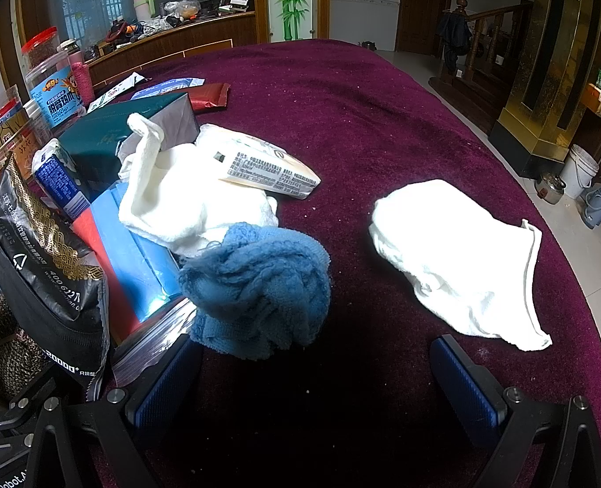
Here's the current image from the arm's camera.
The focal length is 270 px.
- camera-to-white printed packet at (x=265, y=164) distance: 5.1 in
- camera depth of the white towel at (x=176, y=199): 4.5 in
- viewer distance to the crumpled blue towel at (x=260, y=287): 3.5 in
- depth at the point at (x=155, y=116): 6.4 in
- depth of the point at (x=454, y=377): 3.1 in
